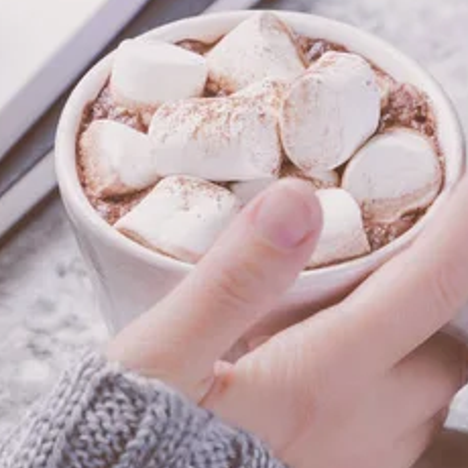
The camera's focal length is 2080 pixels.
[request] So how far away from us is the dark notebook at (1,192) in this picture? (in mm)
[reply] 551
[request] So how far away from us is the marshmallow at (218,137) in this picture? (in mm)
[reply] 456
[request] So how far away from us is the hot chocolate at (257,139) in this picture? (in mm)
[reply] 459
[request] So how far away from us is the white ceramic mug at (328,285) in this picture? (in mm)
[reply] 450
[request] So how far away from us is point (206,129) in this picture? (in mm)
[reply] 458
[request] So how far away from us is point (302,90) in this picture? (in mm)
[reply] 456
